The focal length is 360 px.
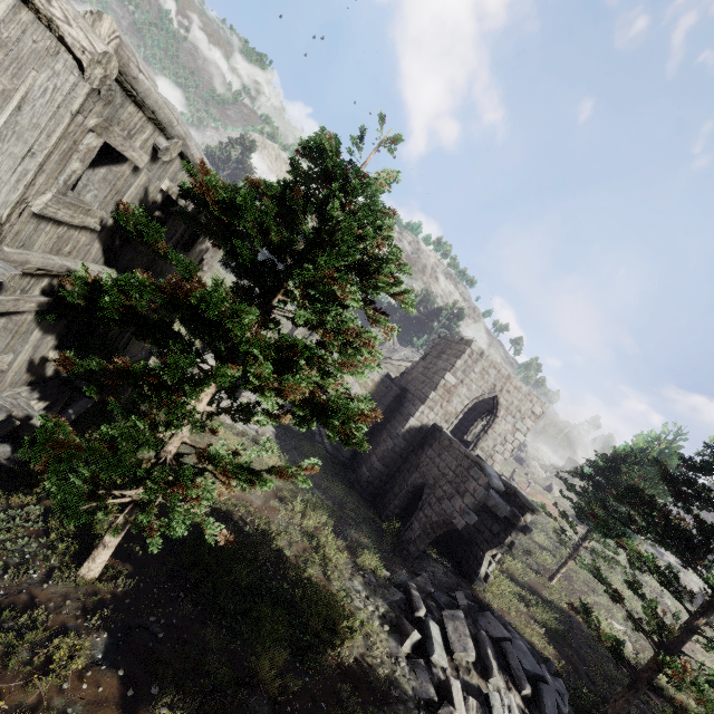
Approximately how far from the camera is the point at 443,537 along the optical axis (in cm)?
1752

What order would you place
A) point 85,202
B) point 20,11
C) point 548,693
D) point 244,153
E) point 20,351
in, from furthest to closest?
point 244,153, point 548,693, point 20,351, point 85,202, point 20,11

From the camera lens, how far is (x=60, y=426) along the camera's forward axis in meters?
5.35

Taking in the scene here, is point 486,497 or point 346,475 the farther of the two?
point 346,475

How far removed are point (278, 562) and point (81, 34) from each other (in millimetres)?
11431

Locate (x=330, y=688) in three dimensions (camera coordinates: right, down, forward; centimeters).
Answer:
(-55, 693, 745)

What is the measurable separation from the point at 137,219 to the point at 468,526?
17.3 metres

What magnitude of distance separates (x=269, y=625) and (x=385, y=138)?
10.6 metres

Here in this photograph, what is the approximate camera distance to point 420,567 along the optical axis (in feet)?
45.3

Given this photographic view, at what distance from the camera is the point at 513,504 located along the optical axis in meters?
15.4

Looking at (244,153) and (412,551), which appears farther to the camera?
(244,153)

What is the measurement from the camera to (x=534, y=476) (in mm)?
57781

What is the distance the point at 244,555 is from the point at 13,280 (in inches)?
337

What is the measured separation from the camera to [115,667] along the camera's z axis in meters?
5.86

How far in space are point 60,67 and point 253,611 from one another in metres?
10.1

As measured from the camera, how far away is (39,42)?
12.5 ft

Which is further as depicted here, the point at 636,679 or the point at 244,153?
the point at 244,153

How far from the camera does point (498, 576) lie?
1595 centimetres

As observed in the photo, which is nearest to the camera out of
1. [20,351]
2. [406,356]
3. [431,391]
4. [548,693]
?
[20,351]

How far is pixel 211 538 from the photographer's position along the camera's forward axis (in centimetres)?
711

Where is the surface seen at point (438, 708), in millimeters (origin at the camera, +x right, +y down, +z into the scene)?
(1904, 8172, 8289)

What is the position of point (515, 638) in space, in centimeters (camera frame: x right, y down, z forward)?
(523, 927, 1175)

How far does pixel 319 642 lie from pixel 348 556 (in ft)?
13.5
